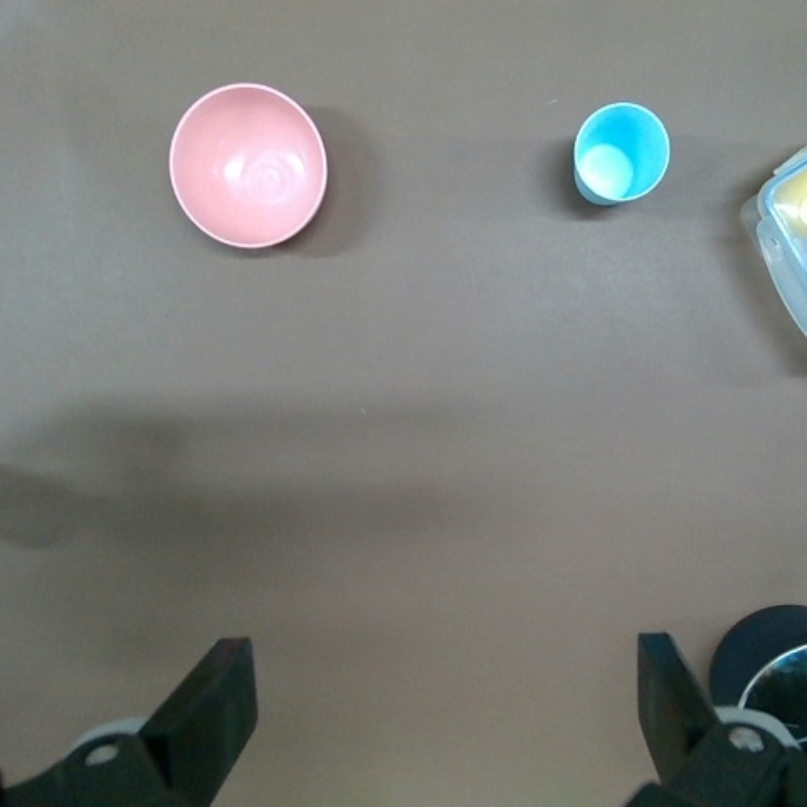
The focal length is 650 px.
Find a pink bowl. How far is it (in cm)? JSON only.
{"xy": [246, 150], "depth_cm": 57.9}
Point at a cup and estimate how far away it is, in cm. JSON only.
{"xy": [624, 143], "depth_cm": 57.7}
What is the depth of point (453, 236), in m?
0.602
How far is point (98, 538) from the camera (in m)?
0.645
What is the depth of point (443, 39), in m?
0.579
